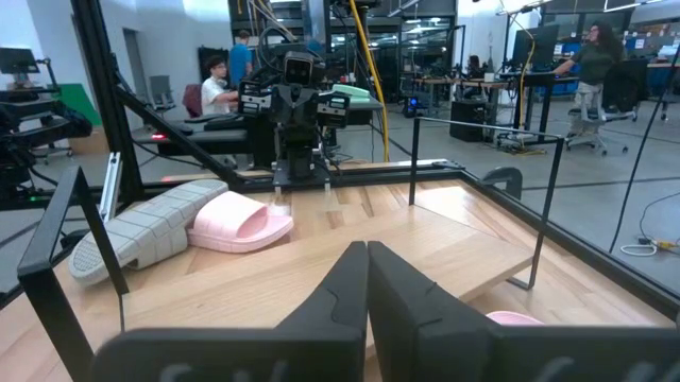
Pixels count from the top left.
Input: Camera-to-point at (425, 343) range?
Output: 0.06m
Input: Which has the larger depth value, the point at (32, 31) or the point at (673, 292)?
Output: the point at (32, 31)
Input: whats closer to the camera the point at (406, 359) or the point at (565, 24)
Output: the point at (406, 359)
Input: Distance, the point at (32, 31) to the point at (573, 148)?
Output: 7.29m
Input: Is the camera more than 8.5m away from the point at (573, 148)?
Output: no
